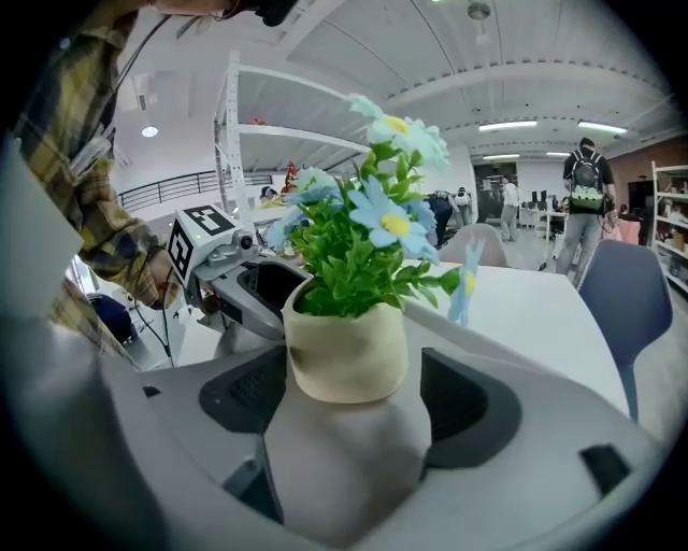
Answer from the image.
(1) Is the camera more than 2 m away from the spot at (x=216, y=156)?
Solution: No.
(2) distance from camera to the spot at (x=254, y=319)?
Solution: 0.138 m from the camera.
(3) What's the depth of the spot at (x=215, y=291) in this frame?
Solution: The camera is 0.140 m from the spot at (x=215, y=291).
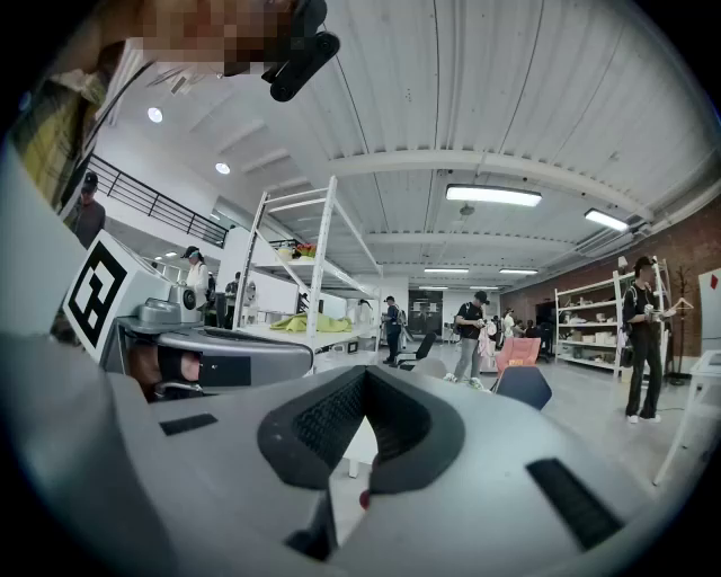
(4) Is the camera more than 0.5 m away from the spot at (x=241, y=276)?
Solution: Yes.
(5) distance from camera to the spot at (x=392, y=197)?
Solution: 2.466 m from the camera.
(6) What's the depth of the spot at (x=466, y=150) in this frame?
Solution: The camera is 1.400 m from the spot at (x=466, y=150).
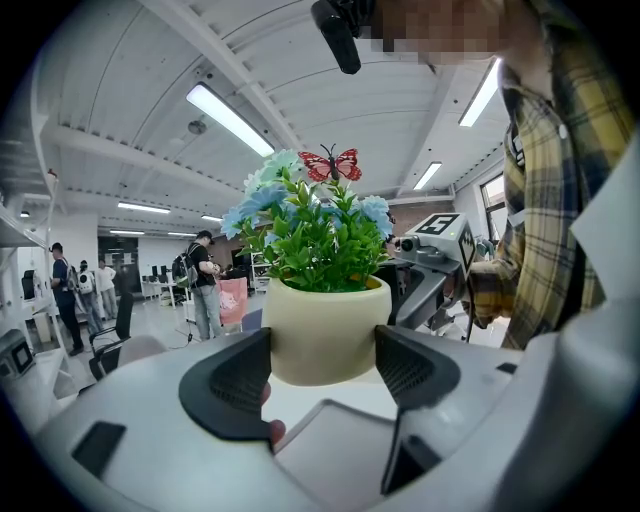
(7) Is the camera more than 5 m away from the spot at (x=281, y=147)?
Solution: No.
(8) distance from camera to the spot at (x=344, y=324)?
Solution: 0.071 m from the camera.
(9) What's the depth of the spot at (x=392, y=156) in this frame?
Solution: The camera is 2.699 m from the spot at (x=392, y=156).
